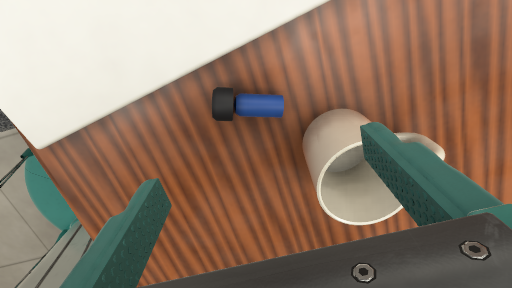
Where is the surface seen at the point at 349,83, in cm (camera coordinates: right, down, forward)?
(9.3, -6.0, 27.6)

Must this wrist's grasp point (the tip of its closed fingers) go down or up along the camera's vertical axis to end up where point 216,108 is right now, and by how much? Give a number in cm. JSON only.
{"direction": "up", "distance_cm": 4.5}

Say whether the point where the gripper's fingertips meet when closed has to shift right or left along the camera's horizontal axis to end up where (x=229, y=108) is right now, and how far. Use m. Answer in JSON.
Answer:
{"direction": "left", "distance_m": 0.026}

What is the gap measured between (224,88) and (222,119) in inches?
1.13

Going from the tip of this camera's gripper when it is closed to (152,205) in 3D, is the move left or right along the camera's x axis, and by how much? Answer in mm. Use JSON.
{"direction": "left", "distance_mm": 54}

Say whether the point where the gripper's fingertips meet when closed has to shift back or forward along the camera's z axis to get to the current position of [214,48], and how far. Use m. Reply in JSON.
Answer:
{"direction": "forward", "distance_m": 0.097}

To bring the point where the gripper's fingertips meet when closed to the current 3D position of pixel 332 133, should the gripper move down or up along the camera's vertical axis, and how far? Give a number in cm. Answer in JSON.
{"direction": "up", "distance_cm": 2.2}

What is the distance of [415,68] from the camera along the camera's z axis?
0.886ft

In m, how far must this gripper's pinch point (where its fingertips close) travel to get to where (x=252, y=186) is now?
0.176

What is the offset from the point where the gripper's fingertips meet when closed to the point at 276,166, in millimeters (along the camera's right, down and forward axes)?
(21, 12, 161)

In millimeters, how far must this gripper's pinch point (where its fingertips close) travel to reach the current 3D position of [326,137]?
106

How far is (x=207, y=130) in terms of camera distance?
29.5cm

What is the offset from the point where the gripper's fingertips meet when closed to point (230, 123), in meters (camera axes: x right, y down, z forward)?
(-0.029, -0.035, 0.140)

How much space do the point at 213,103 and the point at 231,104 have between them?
1.6 centimetres

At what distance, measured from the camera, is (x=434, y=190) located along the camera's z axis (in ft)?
0.285

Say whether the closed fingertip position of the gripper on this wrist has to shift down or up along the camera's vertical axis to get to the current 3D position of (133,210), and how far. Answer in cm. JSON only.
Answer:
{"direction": "down", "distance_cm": 1.8}

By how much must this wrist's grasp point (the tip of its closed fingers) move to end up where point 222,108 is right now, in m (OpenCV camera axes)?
(-0.033, -0.045, 0.099)

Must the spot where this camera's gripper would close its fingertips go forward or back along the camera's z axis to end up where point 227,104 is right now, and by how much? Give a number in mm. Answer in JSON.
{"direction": "forward", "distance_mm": 99}

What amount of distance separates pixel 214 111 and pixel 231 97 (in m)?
0.020

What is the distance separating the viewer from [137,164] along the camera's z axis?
0.311 metres
